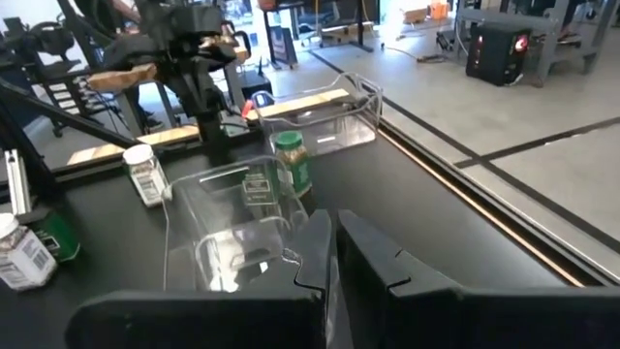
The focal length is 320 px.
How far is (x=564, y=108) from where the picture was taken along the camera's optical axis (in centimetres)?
211.9

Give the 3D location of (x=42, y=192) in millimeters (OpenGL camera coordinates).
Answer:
(-454, -35, -530)

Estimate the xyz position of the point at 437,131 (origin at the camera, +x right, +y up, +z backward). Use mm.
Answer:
(842, 267, -2052)

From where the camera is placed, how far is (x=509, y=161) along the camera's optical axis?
1742 millimetres

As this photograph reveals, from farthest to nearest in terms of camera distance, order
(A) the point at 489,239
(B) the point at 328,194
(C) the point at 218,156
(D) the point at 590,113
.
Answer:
(D) the point at 590,113 → (C) the point at 218,156 → (B) the point at 328,194 → (A) the point at 489,239

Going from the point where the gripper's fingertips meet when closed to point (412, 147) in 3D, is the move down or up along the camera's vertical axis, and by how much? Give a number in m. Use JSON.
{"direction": "up", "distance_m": 0.060}

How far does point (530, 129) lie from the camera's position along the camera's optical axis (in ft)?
6.440

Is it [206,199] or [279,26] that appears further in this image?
[279,26]

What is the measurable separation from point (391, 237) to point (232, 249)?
7.97 inches

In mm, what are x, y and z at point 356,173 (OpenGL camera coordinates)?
(77, -1, -510)

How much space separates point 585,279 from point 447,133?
1.851 m

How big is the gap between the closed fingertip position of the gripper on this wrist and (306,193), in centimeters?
36.8

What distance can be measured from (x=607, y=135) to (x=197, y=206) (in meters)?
2.407

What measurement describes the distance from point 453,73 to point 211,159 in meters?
2.766

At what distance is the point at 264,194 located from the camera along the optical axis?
1.380ft

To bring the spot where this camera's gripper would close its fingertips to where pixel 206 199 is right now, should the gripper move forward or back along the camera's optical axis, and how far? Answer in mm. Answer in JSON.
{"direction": "forward", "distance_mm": 283}

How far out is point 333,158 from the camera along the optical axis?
549 mm

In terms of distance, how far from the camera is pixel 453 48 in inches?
123.04

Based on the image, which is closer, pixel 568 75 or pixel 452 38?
pixel 568 75

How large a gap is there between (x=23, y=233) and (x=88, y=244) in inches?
3.84

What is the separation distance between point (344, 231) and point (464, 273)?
0.319 m

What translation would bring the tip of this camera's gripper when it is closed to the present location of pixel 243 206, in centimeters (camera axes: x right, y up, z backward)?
(-9.6, -2.6, -30.6)

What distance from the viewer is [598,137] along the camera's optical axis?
183.2 cm

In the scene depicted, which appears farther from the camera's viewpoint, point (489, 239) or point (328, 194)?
point (328, 194)

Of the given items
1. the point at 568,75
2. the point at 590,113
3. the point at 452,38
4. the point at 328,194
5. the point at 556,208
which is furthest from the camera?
the point at 452,38

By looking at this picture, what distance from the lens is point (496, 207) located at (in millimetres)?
408

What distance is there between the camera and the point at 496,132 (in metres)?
1.973
